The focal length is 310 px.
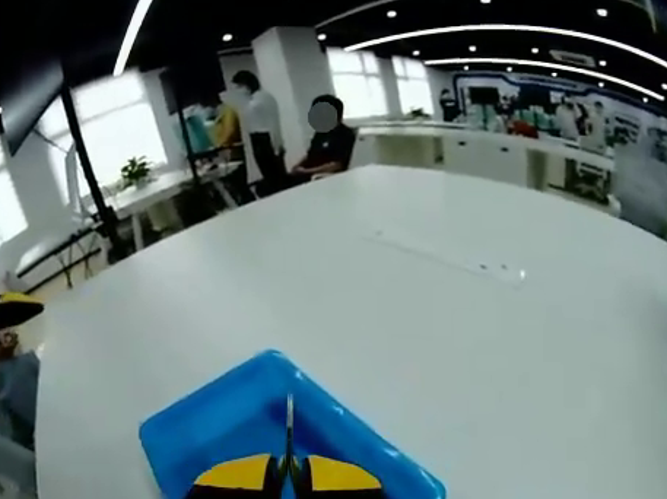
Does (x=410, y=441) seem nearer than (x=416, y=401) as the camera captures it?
Yes

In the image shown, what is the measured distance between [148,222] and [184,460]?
2.995 meters

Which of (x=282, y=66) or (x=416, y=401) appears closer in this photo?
(x=416, y=401)

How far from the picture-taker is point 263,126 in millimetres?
2339

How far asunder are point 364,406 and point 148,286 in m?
0.442

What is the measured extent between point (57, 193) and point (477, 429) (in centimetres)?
452.1

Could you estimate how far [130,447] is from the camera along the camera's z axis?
0.607ft

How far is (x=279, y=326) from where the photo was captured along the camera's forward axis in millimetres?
333

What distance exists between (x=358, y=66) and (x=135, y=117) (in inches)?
153.22

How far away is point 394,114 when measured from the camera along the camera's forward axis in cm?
586.2

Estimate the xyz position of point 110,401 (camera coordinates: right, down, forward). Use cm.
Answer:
(-23.4, 15.4, 23.3)

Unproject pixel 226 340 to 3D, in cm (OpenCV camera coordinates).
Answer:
(-11.8, 10.0, 31.7)

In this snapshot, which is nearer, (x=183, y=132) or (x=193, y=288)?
(x=193, y=288)

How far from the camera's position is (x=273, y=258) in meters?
0.498

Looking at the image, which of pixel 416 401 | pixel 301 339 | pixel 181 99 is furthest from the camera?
pixel 181 99

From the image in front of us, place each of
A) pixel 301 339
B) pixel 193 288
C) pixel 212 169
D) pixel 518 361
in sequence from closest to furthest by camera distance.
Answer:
pixel 518 361 < pixel 301 339 < pixel 193 288 < pixel 212 169

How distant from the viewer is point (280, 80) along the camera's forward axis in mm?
3501

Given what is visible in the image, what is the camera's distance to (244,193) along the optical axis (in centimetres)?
245.9

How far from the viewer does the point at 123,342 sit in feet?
1.091

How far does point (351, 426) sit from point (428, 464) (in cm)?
7.5

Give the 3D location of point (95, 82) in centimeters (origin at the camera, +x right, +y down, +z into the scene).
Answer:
(-296.1, -248.7, 278.2)

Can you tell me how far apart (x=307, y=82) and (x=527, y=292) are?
3988mm

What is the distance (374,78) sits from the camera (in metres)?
5.332
